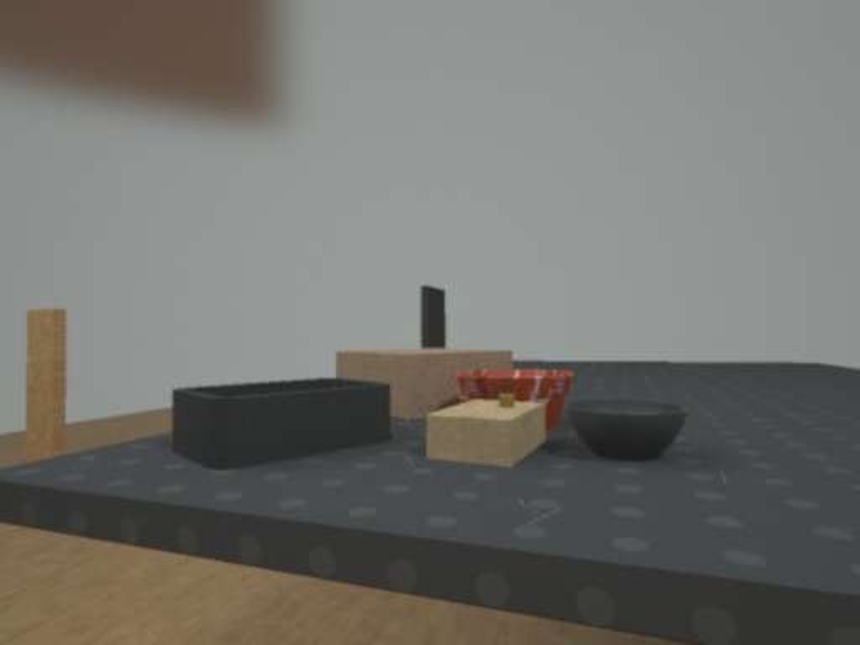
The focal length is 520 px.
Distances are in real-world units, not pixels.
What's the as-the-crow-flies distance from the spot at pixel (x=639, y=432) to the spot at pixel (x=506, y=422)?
8.9 centimetres
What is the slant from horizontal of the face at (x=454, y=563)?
90 deg
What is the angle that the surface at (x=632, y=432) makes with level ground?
65 deg
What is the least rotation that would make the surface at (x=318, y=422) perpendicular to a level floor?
0 deg
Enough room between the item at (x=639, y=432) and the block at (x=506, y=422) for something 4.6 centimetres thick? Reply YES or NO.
NO
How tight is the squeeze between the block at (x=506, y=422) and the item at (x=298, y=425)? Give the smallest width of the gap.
5.8 centimetres
